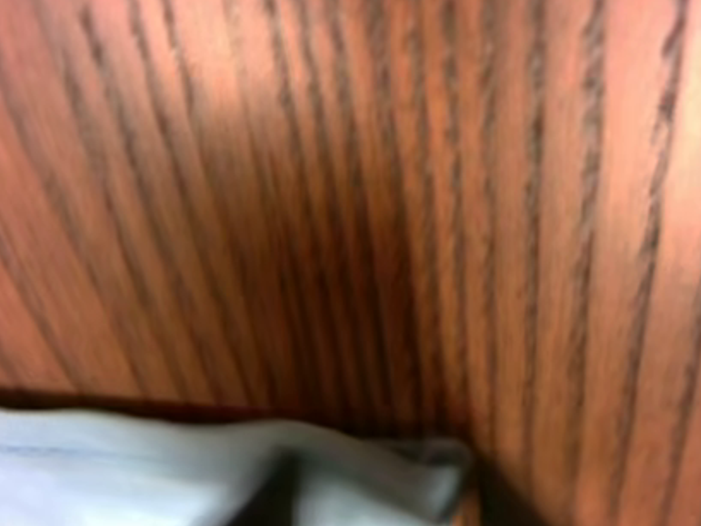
foreground pick, the point at [112, 67] vs the point at [141, 466] = the point at [112, 67]
3D distance between the point at [141, 466] and the point at [131, 194] = 50 millimeters
distance camera to the point at [275, 484] = 80 millimeters
the point at [88, 264] distance to camera = 80 millimeters
3D dist the point at [112, 67] to the point at [275, 484] = 59 millimeters
depth at the point at [131, 194] = 74 millimeters
the point at [55, 165] depth (from camera) = 73 millimeters
